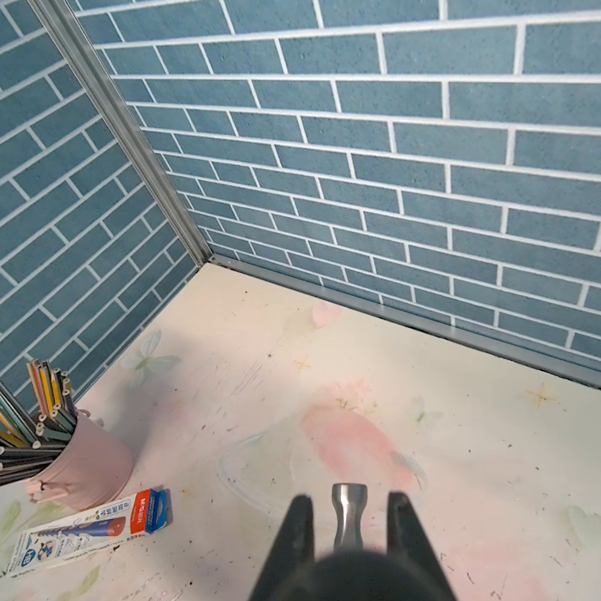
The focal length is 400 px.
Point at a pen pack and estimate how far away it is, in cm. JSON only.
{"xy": [89, 533], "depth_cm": 49.6}
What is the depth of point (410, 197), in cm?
48.5
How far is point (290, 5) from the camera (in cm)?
39.6
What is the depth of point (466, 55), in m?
0.345
